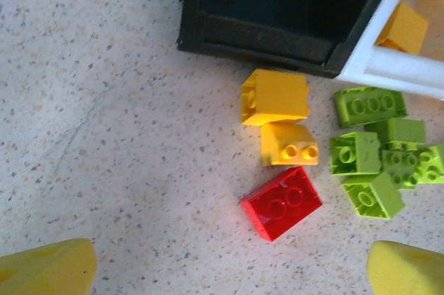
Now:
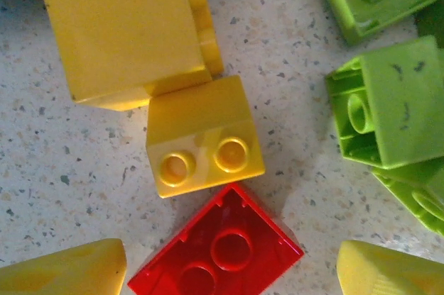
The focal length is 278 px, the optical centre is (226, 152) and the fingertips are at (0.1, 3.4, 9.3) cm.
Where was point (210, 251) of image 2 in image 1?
[285, 195]
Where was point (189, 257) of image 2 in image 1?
[275, 196]
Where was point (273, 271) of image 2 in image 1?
[307, 210]
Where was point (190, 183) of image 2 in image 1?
[292, 159]
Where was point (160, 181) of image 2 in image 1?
[281, 155]
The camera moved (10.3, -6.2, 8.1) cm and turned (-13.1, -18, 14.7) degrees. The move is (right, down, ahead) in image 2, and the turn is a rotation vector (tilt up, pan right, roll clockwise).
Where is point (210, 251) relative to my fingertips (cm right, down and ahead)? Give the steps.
Match in image 1: (285, 195)
Lens distortion: small
Corrected for the turn = (285, 195) rotated by (13.1, 18, -14.7) degrees = (387, 102)
Shift in x = 387 - 210 = 177 px
Pixels from centre = 387 - 226 = 161 px
Depth = (focal length * move right - pixels from centre * move ahead) / shift = (278 * 10.3 - 161 * 8.1) / 177 = (2863.4 - 1304.1) / 177 = 1559.3 / 177 = 8.8 cm
Right of the camera = (x - centre x) * depth / focal length = (210 - 226) * 8.8 / 278 = -0.5 cm
Down from the camera = (y - centre y) * depth / focal length = (251 - 152) * 8.8 / 278 = 3.1 cm
From the fingertips = (right, down, depth) - fingertips = (-0.5, 3.1, 8.8) - (0.1, 3.4, 9.3) = (-0.6, -0.3, -0.5) cm
Between the fingers? yes
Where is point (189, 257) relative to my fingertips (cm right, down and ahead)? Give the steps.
Match in image 1: (275, 196)
Lens distortion: small
Corrected for the turn = (275, 196) rotated by (13.1, 18, -14.7) degrees = (375, 106)
Shift in x = 375 - 189 = 186 px
Pixels from centre = 375 - 226 = 149 px
Depth = (focal length * move right - pixels from centre * move ahead) / shift = (278 * 10.3 - 149 * 8.1) / 186 = (2863.4 - 1206.9) / 186 = 1656.5 / 186 = 8.9 cm
Right of the camera = (x - centre x) * depth / focal length = (189 - 226) * 8.9 / 278 = -1.2 cm
Down from the camera = (y - centre y) * depth / focal length = (257 - 152) * 8.9 / 278 = 3.4 cm
From the fingertips = (right, down, depth) - fingertips = (-1.2, 3.4, 8.9) - (0.1, 3.4, 9.3) = (-1.3, 0.0, -0.4) cm
Between the fingers? yes
